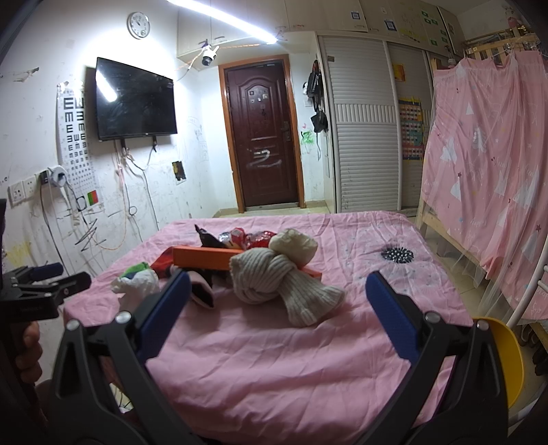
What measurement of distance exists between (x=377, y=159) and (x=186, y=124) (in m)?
2.064

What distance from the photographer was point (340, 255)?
0.306 m

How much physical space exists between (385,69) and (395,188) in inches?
51.30

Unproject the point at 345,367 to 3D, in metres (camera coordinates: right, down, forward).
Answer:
(0.056, 0.125, 0.133)

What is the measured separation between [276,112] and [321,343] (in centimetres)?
276.2

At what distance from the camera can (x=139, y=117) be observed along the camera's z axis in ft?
3.781

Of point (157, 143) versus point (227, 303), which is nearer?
point (227, 303)

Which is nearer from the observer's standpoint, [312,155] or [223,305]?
[223,305]

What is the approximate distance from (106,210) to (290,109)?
2.246 meters

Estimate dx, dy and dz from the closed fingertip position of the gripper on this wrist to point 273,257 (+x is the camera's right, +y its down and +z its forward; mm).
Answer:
(-5, 8, 93)

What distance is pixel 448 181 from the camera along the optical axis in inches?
43.94

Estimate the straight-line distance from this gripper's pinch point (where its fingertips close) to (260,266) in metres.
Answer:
0.083

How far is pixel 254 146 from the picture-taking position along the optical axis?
2.652m

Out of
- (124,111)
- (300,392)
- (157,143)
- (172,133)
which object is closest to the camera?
(300,392)

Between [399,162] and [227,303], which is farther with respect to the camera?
[399,162]

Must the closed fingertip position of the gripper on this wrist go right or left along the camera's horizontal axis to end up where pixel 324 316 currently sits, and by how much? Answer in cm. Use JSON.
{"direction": "right", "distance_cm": 4.6}

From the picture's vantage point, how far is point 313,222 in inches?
16.36

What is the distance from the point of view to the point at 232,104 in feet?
8.062

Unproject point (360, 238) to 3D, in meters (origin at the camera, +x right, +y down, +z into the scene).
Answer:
(0.142, 0.038, 0.343)

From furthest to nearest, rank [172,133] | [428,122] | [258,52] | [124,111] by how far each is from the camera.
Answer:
[258,52] → [428,122] → [172,133] → [124,111]

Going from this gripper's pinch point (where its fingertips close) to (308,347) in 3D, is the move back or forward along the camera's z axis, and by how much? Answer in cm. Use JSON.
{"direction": "forward", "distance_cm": 3.5}

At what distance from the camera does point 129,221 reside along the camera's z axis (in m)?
1.151

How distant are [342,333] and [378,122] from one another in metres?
2.151

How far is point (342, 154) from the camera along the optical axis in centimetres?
194.5

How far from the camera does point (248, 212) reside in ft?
9.310

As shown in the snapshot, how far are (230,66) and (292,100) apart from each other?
0.960 meters

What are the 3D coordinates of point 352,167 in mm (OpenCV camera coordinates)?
(750, -481, 1985)
